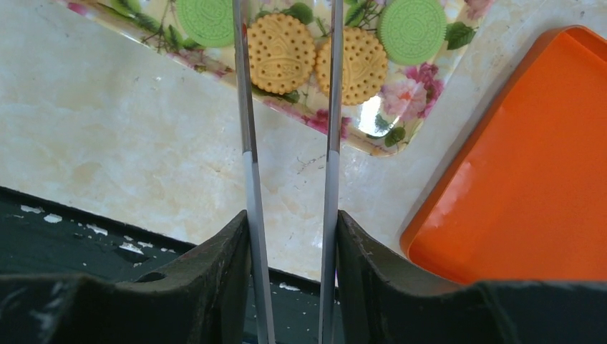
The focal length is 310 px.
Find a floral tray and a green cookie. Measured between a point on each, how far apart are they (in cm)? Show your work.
Floral tray: pixel (382, 122), depth ≈ 22.5 cm
Green cookie: pixel (411, 26), depth ≈ 19.9 cm
Difference across the image ≈ 5.9 cm
Depth difference = 22.5 - 19.9 = 2.6 cm
Total distance = √(difference across the image² + depth difference²) = √(5.9² + 2.6²) = 6.4 cm
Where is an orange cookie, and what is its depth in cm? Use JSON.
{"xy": [281, 42], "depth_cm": 19.3}
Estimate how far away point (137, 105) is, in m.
0.214
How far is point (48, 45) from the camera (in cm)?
20.0
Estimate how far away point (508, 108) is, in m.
0.227
